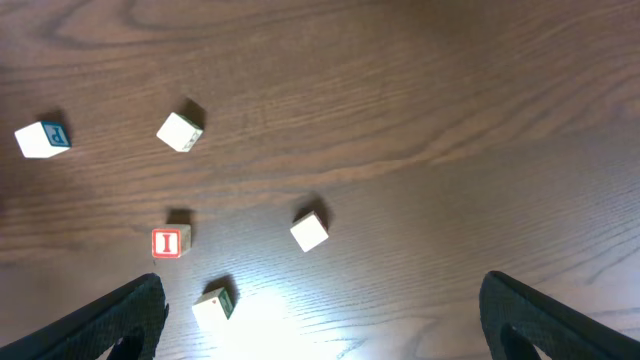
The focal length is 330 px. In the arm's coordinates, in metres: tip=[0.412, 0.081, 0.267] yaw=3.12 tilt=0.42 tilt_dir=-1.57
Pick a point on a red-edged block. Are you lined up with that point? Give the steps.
Red-edged block: pixel (172, 236)
Going straight down, the gripper lands at: (320, 207)
Offset right in the image ≈ -0.156 m
Offset up in the image ≈ -0.028 m
Image right, in the arm's axes = (cos(yaw), sin(yaw)) = (cos(3.12), sin(3.12)) = (-1.000, 0.022)
Image up, in the arm's axes = (-sin(yaw), cos(yaw)) = (-0.022, -1.000)
Move = offset right × image right + offset up × image up = -0.156 × (-1.000, 0.022) + (-0.028) × (-0.022, -1.000) = (0.157, 0.025) m
Goal = tip + move = (0.412, 0.081) + (0.157, 0.025) = (0.569, 0.106) m
Distance to move = √(0.157² + 0.025²) = 0.159 m
Lined up (within 0.02 m)? 0.159 ≥ 0.02, so no
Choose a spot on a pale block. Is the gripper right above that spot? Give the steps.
Pale block: pixel (307, 230)
Going straight down, the gripper lands at: (320, 207)
Offset right in the image ≈ -0.014 m
Offset up in the image ≈ -0.021 m
Image right, in the arm's axes = (cos(yaw), sin(yaw)) = (cos(3.12), sin(3.12)) = (-1.000, 0.022)
Image up, in the arm's axes = (-sin(yaw), cos(yaw)) = (-0.022, -1.000)
Move = offset right × image right + offset up × image up = -0.014 × (-1.000, 0.022) + (-0.021) × (-0.022, -1.000) = (0.014, 0.021) m
Goal = tip + move = (0.412, 0.081) + (0.014, 0.021) = (0.426, 0.102) m
Distance to move = √(0.014² + 0.021²) = 0.025 m
Lined up (within 0.02 m)? 0.025 ≥ 0.02, so no
